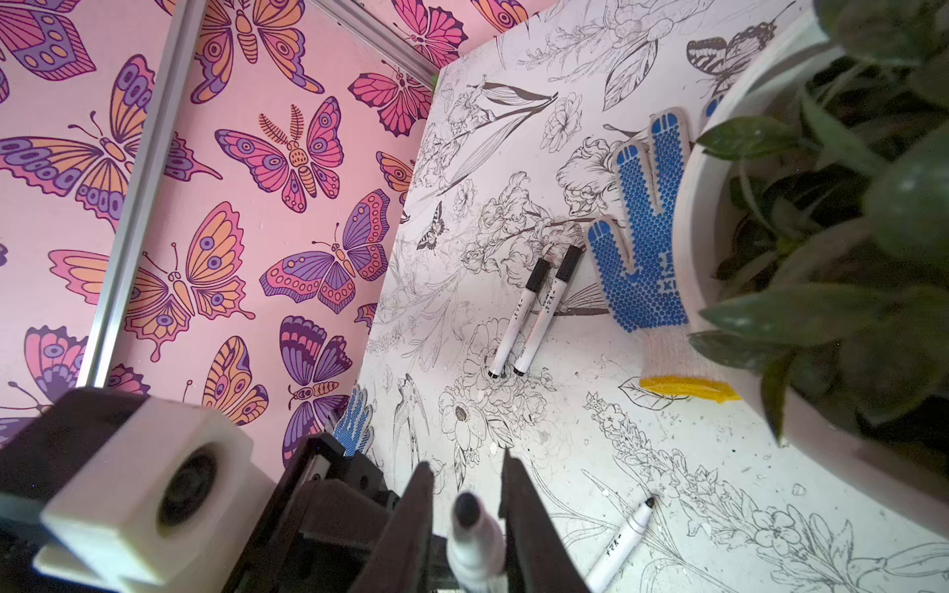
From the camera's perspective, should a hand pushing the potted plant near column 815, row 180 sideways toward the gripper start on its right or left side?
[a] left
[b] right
b
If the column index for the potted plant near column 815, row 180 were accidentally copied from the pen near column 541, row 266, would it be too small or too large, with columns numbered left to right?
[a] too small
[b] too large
a
